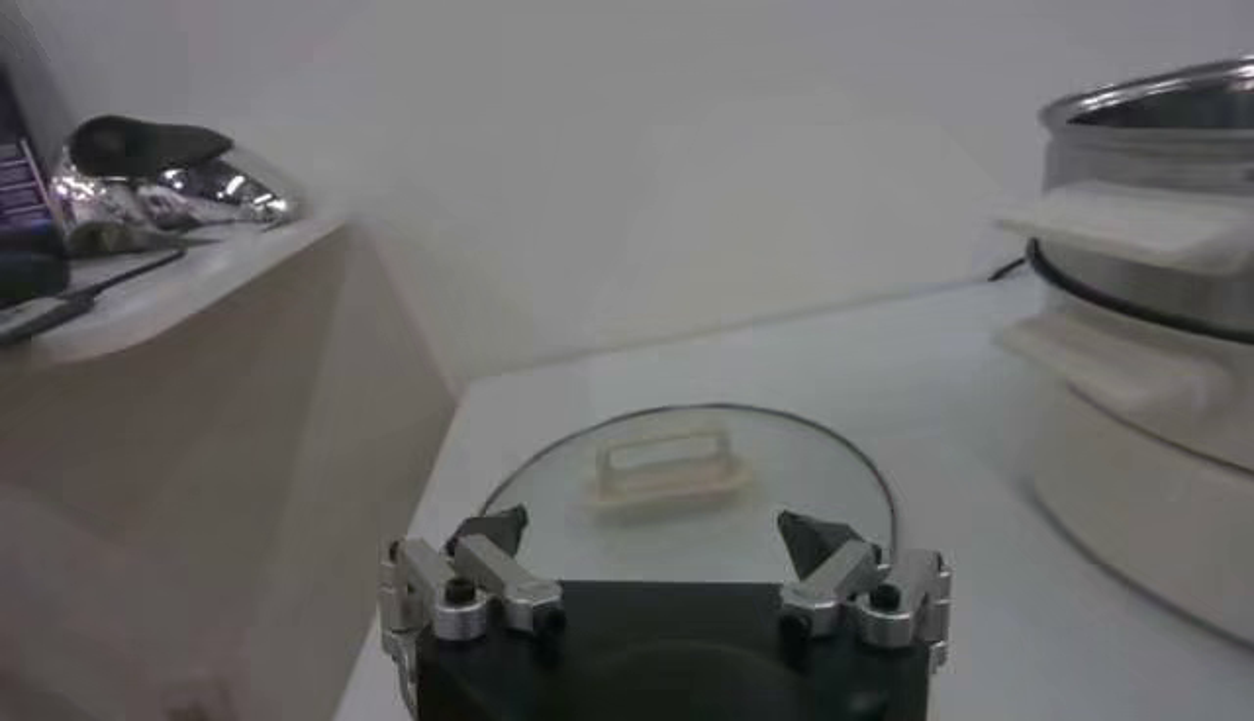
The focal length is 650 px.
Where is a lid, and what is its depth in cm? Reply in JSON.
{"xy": [655, 496], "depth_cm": 41.2}
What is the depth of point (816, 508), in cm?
41.9
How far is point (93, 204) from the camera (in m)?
0.540
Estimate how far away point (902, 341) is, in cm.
60.3
